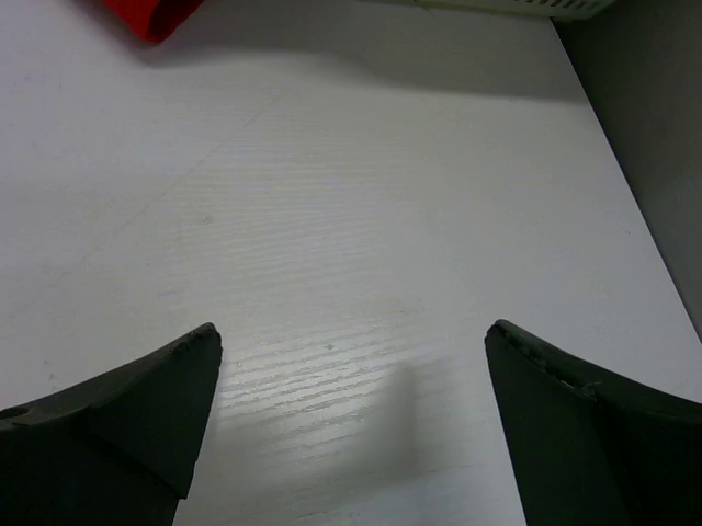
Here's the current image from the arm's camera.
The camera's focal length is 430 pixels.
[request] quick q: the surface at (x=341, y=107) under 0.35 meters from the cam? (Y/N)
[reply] Y.
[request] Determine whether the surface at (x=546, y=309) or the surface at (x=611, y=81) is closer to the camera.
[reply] The surface at (x=546, y=309).
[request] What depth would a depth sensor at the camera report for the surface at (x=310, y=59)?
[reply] 0.238 meters.
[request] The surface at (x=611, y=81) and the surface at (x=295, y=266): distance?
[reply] 0.279 meters.
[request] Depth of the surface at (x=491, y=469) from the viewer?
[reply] 0.177 meters.
